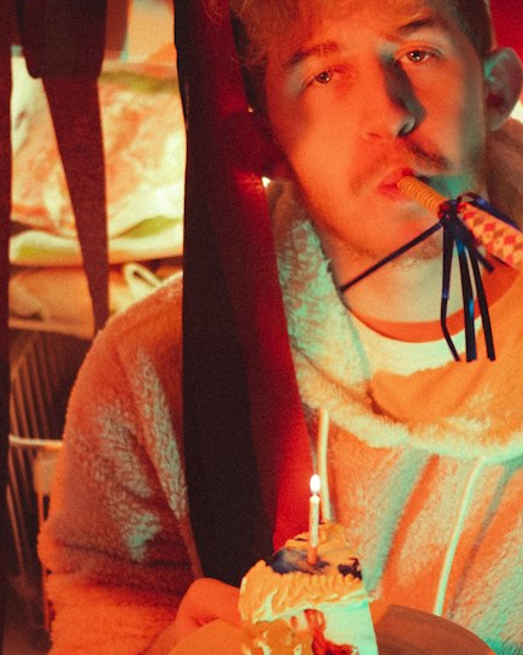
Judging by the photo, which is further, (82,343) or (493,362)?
(82,343)

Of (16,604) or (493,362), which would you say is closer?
(493,362)

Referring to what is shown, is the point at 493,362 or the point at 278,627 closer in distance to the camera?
the point at 278,627

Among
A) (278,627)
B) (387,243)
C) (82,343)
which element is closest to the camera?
(278,627)

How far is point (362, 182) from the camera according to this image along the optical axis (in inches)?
51.8

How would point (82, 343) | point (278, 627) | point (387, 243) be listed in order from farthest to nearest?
point (82, 343) > point (387, 243) > point (278, 627)

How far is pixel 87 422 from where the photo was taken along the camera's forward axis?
1483 millimetres

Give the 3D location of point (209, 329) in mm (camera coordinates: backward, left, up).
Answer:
(-1325, 45, -2)

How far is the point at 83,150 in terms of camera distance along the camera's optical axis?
1.43 m

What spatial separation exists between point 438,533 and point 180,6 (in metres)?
0.54

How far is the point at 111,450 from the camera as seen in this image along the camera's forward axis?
1472 mm

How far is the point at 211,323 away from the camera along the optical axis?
4.34 ft

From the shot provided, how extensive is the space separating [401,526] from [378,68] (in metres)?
0.43

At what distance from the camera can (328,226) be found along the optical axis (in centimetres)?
139

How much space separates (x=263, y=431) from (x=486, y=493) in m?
0.23

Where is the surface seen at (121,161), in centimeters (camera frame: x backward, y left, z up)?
(-173, 16, 19)

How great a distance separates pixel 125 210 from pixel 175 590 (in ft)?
1.54

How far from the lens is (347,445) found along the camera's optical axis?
56.9 inches

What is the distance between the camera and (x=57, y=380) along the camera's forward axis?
1853 millimetres

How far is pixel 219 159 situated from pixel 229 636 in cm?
39

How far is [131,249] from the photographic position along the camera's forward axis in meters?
1.75

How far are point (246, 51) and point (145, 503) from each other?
439 mm

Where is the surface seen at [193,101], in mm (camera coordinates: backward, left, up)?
(-1280, 56, 187)
